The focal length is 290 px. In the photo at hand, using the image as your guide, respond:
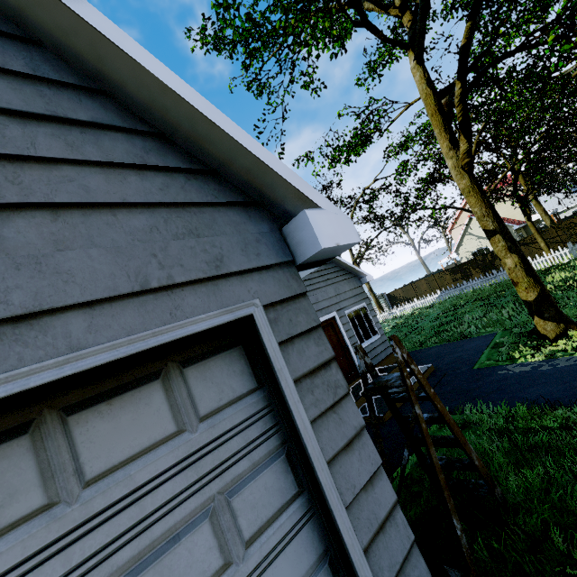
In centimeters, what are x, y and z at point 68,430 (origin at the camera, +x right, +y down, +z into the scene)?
(-89, 58, 117)

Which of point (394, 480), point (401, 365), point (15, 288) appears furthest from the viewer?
point (394, 480)

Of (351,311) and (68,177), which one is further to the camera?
(351,311)

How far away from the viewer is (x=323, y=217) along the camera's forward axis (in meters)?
2.05

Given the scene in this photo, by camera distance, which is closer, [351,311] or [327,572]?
[327,572]

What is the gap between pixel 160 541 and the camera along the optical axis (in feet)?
3.98

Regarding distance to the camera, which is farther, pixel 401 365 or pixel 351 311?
pixel 351 311

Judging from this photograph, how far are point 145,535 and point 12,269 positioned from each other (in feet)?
3.97

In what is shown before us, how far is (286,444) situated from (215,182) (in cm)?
174

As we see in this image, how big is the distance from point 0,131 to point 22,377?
1.12 meters

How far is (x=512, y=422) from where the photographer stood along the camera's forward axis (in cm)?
451

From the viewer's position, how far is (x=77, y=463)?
3.77 feet

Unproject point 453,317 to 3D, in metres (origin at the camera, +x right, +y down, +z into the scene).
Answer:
(8.32, 1.48, 14.59)

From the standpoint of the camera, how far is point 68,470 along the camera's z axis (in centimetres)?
113

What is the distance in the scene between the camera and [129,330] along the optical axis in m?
1.31

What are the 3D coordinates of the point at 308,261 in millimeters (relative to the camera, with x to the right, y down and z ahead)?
(151, -204, 2141)

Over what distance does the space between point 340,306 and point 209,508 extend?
8.96m

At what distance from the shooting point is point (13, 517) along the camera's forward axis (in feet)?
3.30

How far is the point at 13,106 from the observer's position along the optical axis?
4.50ft

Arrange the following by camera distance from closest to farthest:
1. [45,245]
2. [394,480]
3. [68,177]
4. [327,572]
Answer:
[45,245] → [68,177] → [327,572] → [394,480]

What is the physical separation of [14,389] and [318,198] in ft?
6.24

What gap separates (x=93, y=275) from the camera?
1.30 m

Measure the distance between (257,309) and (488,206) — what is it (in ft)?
26.6
